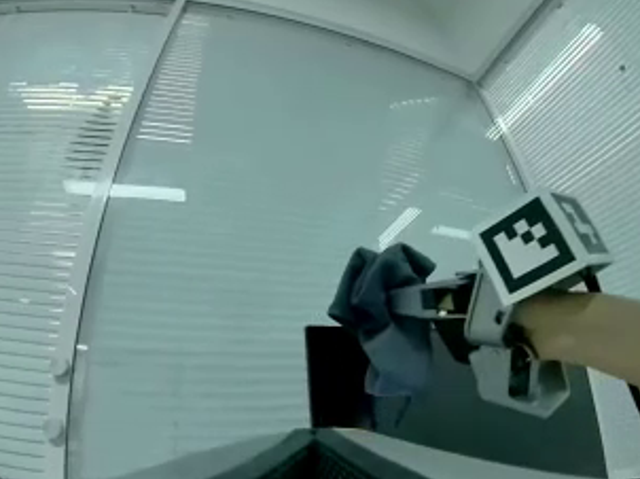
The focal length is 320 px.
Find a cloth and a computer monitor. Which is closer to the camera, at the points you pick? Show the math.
Cloth: at (395, 344), depth ≈ 31.5 cm
Computer monitor: at (452, 418), depth ≈ 39.9 cm
Compare the depths: 31.5 < 39.9
Closer to the camera: cloth
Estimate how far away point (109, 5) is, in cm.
80.9
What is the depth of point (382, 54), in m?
1.10
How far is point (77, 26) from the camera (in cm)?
73.0
